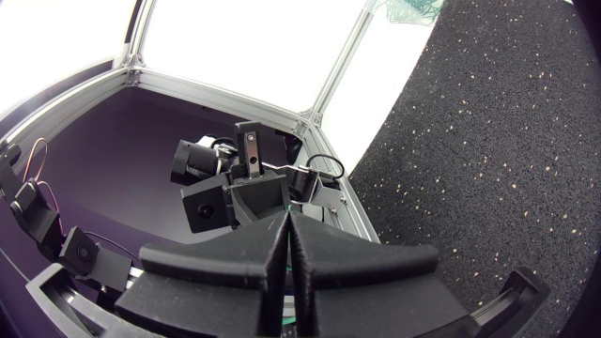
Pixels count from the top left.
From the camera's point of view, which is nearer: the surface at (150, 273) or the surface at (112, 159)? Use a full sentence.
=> From the camera's viewpoint, the closer of the surface at (150, 273) and the surface at (112, 159) is the surface at (150, 273).
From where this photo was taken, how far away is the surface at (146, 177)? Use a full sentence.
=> The range from the camera to the surface at (146, 177) is 146 centimetres.
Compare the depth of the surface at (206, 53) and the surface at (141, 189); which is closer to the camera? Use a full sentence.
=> Comparing the surface at (206, 53) with the surface at (141, 189), the nearer to the camera is the surface at (206, 53).
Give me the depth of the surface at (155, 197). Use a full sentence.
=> Seen from the camera, the surface at (155, 197) lies at a depth of 137 centimetres.
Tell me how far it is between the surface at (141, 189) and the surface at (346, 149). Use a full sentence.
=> Between the surface at (141, 189) and the surface at (346, 149), the distance is 155 centimetres.
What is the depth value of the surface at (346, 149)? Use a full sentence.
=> The surface at (346, 149) sits 58 centimetres from the camera.
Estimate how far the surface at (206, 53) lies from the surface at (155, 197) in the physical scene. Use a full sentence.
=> Between the surface at (155, 197) and the surface at (206, 53), the distance is 123 centimetres.
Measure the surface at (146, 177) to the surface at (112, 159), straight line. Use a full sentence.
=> The distance of the surface at (146, 177) from the surface at (112, 159) is about 39 centimetres.
